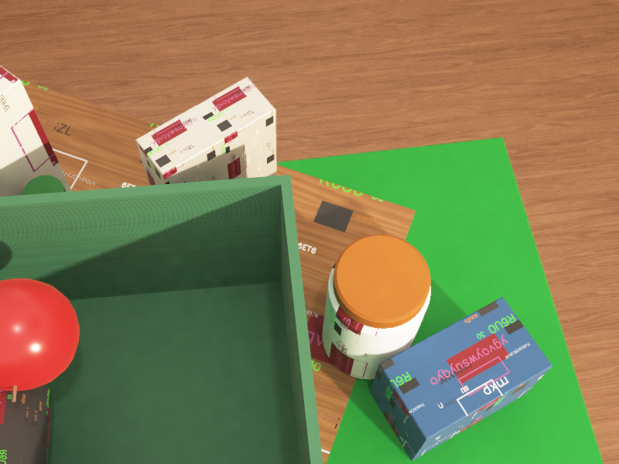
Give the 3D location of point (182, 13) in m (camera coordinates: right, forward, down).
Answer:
(-0.323, 2.055, -0.559)

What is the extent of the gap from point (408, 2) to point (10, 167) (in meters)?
1.681

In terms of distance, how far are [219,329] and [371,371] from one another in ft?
0.441

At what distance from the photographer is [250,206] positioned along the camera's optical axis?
0.576 metres

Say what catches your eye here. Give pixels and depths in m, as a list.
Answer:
- box (457, 377): 0.593 m

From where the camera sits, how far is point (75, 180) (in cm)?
74.6

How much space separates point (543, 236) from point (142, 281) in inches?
51.15

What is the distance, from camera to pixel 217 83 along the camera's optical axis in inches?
76.99

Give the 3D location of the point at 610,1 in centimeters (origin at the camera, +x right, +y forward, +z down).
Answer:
(79.1, 211.5, -60.6)

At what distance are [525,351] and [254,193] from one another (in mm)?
236

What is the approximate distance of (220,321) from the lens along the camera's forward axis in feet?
2.243

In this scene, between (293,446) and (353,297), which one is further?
(293,446)

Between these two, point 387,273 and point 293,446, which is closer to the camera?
point 387,273

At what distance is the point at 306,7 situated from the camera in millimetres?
2076

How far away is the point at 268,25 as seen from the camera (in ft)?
6.706

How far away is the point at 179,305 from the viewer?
689 mm

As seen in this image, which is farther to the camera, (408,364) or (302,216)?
(302,216)

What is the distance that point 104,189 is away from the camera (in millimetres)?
548
